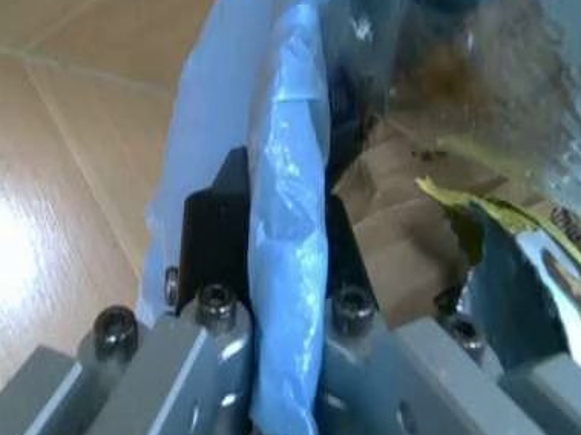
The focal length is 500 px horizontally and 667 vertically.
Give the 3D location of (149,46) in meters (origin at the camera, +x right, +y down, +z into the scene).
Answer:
(-0.147, -0.134, 0.498)

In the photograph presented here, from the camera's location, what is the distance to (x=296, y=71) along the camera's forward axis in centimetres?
9.7

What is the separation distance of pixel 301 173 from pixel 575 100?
0.08 metres

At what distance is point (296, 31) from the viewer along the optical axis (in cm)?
10.1

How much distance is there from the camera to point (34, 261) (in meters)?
0.44

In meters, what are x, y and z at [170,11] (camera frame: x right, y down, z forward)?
(-0.127, -0.165, 0.510)

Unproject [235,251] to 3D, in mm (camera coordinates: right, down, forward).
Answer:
(-12, 5, 103)

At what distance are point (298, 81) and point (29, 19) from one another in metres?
0.47

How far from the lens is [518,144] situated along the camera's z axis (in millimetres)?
145

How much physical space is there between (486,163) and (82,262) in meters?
0.39

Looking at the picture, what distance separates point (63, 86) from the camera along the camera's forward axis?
1.527 ft

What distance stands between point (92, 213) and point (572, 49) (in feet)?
1.37

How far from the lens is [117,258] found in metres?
0.46

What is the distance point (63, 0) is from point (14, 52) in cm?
6.4

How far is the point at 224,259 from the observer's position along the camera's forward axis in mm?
101

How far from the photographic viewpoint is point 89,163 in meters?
0.47

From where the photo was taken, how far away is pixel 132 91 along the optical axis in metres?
0.49
